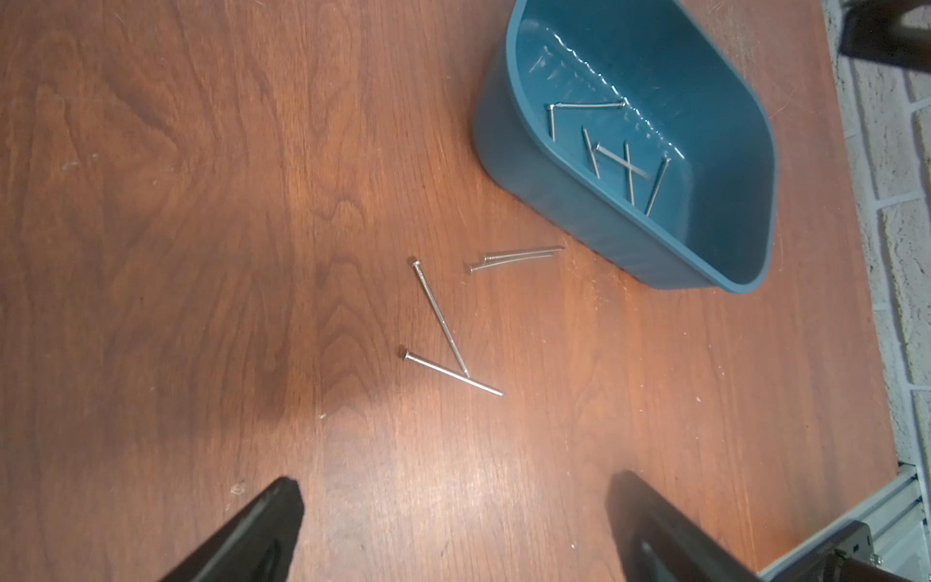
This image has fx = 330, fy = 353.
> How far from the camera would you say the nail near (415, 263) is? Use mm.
around 196 millimeters
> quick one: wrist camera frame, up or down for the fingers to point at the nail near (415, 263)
up
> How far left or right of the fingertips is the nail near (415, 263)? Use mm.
27 millimeters to the left
